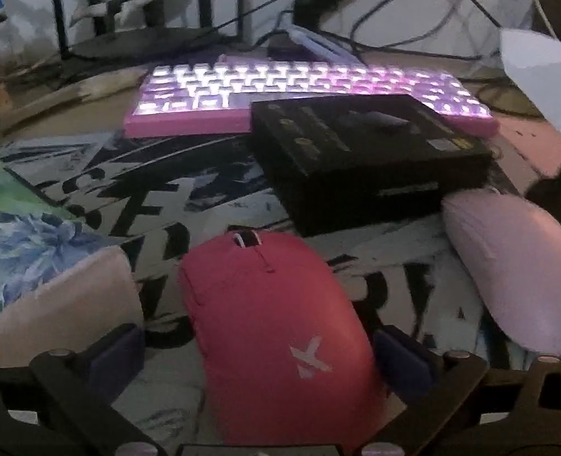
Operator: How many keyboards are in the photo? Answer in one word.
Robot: One
Operator: 7.1 centimeters — is point [213, 262] closer than that to the camera? (Y/N)
Robot: N
Operator: Please report the distance between the lens and point [165, 59]. (in centimetres) A rough figure will do. Leave out the unit.
Robot: 45
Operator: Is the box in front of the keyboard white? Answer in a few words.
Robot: No, it's black.
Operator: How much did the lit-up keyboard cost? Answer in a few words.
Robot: Can't tell from the photo.
Operator: quick check: point [241, 422] or point [80, 123] closer to cam?
Robot: point [241, 422]
